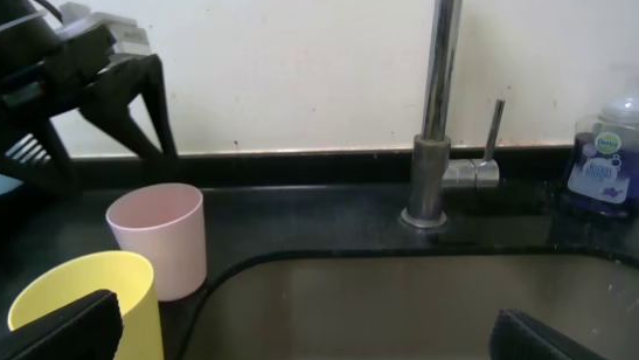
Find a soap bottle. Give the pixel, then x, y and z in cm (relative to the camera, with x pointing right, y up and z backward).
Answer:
[618,158], at (32.5, 2.3, -42.6)

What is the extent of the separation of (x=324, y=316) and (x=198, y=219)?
0.158 meters

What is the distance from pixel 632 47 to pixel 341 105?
1.111ft

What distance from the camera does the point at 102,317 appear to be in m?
0.086

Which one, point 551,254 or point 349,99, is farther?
point 349,99

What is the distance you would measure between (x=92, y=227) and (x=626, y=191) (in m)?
0.604

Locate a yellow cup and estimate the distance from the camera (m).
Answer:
[140, 340], 0.216 m

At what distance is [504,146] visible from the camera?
19.57 inches

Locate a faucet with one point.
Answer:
(437,101)

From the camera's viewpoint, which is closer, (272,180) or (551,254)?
(551,254)

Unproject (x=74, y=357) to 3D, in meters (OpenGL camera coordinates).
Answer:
(-0.050, -0.036, -0.076)

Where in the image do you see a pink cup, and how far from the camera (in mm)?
(161, 247), 288 mm

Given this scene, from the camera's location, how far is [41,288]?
0.223 m

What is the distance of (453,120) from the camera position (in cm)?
48.7

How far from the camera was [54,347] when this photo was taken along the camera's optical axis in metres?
0.070

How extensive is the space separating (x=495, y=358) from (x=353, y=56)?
399 millimetres

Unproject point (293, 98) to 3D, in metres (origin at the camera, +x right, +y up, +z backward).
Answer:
(-0.032, 0.099, -0.469)

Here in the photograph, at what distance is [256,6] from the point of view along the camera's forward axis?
0.426m

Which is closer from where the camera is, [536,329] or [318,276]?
[536,329]

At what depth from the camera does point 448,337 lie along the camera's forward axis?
0.346m

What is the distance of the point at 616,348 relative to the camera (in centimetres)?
32.0
